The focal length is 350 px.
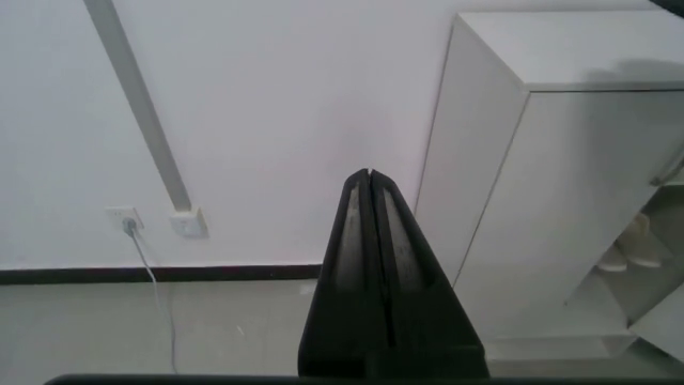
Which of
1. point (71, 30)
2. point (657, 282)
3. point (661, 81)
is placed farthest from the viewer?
point (657, 282)

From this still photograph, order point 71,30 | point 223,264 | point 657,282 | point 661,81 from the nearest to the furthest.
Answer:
point 661,81 < point 71,30 < point 657,282 < point 223,264

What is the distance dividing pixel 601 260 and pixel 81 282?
43.41 inches

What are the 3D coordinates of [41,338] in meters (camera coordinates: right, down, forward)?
(-0.653, 0.314, 0.767)

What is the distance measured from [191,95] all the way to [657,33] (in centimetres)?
63.0

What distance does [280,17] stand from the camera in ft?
1.591

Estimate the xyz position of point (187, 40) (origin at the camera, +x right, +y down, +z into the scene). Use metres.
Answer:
(-0.214, -0.224, 0.498)

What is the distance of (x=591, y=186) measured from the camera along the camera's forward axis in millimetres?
399

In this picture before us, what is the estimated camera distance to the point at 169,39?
1.628ft

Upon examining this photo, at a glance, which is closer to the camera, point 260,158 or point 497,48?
point 497,48

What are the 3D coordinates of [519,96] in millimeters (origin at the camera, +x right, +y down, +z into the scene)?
(171, -93, 322)

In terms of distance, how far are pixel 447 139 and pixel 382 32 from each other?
183 mm

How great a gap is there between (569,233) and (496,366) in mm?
438

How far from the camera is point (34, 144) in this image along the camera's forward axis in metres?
0.596

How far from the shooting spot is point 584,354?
2.557 feet

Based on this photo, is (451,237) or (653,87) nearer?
(653,87)

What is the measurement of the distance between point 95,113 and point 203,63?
0.677ft

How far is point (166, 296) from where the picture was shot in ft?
2.723

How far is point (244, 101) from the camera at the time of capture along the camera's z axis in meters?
0.559

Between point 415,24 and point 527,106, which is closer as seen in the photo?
point 527,106

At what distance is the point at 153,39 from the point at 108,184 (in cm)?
30.9

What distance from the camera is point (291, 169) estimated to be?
650mm

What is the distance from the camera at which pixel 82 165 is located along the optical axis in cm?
62.6
